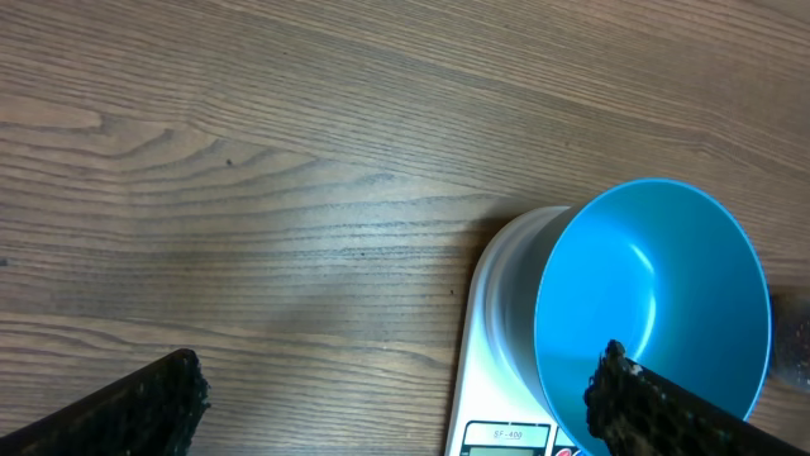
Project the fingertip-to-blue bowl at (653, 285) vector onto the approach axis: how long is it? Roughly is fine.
18 cm
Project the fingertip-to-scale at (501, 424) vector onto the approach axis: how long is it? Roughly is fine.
13 cm
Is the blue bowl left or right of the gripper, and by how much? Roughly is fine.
right: 18 cm
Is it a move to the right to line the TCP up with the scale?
yep
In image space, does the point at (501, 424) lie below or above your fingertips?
below
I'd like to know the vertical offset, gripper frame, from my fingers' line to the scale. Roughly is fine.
down: 18 cm
